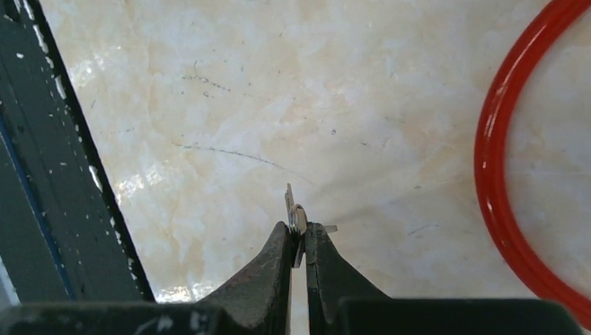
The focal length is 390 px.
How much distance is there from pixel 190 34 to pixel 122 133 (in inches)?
3.11

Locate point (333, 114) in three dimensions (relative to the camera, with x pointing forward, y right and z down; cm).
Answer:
(20.1, 2.0, -2.7)

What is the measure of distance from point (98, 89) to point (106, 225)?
0.090 m

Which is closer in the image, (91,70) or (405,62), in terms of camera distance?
(405,62)

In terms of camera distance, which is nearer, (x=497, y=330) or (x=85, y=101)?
(x=497, y=330)

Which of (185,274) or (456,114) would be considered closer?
(456,114)

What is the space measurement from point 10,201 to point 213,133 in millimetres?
178

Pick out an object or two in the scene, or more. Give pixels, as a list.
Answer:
- red cable lock (487, 152)
- key (295, 208)

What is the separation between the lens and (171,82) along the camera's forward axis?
0.234 meters

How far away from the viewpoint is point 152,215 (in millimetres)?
253

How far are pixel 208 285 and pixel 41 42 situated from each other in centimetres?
19.4

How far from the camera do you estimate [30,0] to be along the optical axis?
0.866 feet

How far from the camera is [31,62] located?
0.269m

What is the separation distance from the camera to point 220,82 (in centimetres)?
22.2

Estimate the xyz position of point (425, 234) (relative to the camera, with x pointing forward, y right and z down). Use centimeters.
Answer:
(19.2, 6.6, 3.4)

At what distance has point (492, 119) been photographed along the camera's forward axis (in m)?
0.168

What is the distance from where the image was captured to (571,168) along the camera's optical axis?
16.5 cm

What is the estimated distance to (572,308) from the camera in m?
0.166
